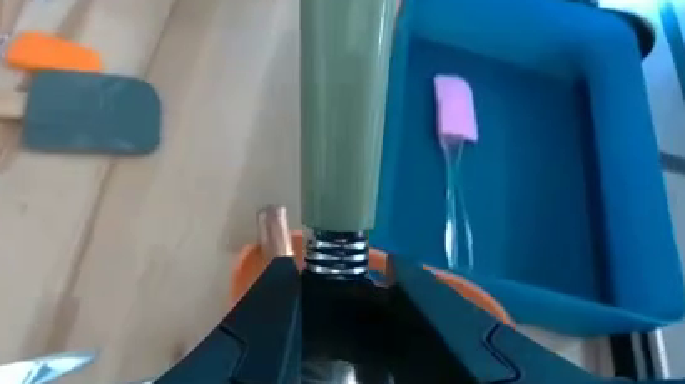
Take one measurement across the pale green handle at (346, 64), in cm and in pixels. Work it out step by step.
Actual span ≈ 1.3 cm
Edges: (303, 64), (386, 64)
Span in the image = 386 - 303 = 83 px
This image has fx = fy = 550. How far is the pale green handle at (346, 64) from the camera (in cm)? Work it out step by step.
Distance from the camera = focal length · actual span / span in the image = 550 · 1.3 / 83 = 8.6 cm
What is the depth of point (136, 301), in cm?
31.5
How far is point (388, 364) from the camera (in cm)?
9.6
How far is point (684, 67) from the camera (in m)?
1.94
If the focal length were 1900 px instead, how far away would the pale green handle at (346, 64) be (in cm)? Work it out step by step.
Distance from the camera = focal length · actual span / span in the image = 1900 · 1.3 / 83 = 29.8 cm
